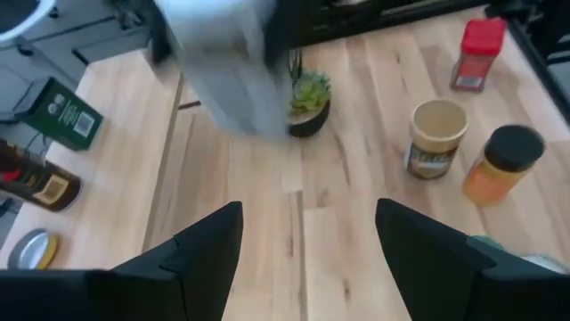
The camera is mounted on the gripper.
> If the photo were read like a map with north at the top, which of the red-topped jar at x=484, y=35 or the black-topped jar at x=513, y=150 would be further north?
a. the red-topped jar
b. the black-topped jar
a. the red-topped jar
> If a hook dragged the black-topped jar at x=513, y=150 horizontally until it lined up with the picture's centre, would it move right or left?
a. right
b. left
b. left
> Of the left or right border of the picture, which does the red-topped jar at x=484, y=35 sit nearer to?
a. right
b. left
a. right
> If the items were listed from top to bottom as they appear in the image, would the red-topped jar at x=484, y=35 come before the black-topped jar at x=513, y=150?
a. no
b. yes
b. yes
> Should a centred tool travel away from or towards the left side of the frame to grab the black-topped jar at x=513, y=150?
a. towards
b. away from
b. away from
